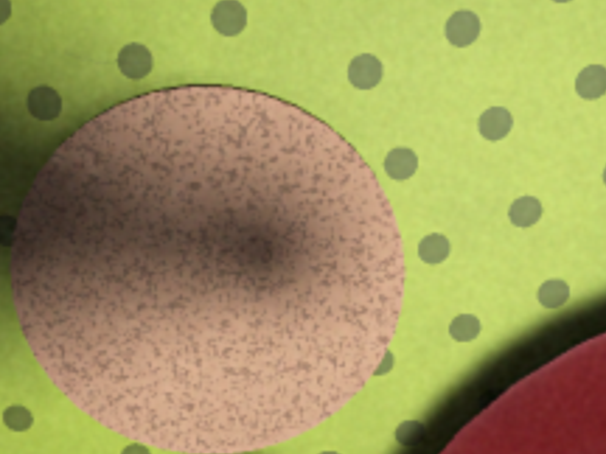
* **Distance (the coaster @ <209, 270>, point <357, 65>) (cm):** 6
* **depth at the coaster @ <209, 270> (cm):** 21
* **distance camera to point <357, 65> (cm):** 20
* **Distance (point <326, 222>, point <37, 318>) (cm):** 8
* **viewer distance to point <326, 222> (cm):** 21
